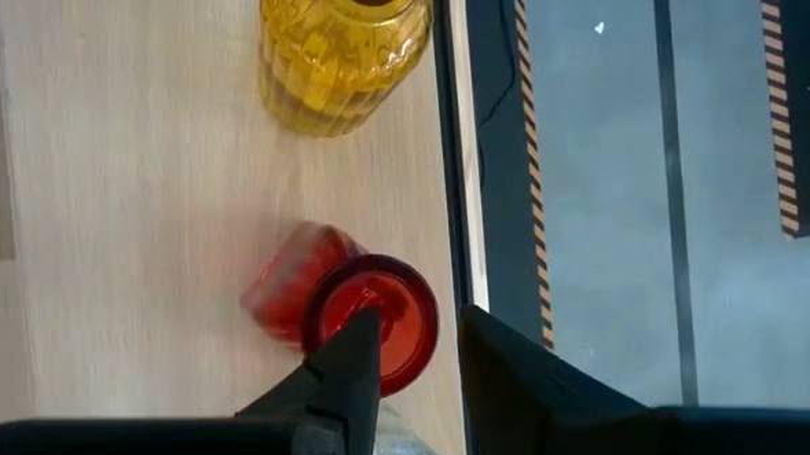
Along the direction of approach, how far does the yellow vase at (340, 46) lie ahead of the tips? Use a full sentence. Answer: In the pointing direction, the distance still to close between the jaws and the yellow vase at (340, 46) is 0.064 meters.
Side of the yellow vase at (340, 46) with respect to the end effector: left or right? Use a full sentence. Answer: Horizontally, the yellow vase at (340, 46) is offset from the gripper to the left.
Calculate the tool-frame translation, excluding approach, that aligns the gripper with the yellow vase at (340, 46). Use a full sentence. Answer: The alignment correction needed for the yellow vase at (340, 46) in the end effector's frame is 0.023 meters left and 0.067 meters up.
